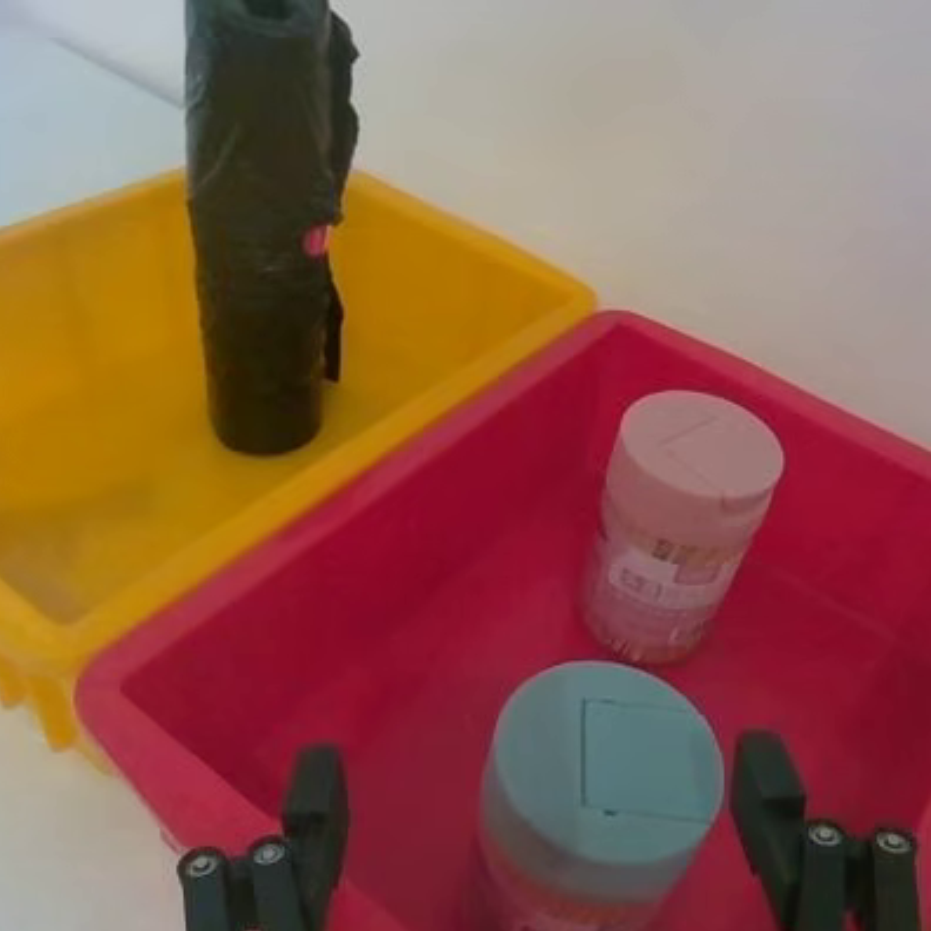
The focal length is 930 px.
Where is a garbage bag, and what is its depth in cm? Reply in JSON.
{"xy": [271, 118], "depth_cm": 26.3}
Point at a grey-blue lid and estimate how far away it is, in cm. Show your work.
Pixel: (605, 765)
Endpoints: (494, 735), (710, 822)
Apparent size = sqrt((710 - 494)**2 + (822 - 735)**2) = 233 px
Physical size ~ 4.6 cm
Depth = focal length * physical size / apparent size = 930 * 4.6 / 233 = 18.4 cm
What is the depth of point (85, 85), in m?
0.557
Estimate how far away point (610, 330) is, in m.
0.329
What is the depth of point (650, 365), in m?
0.332
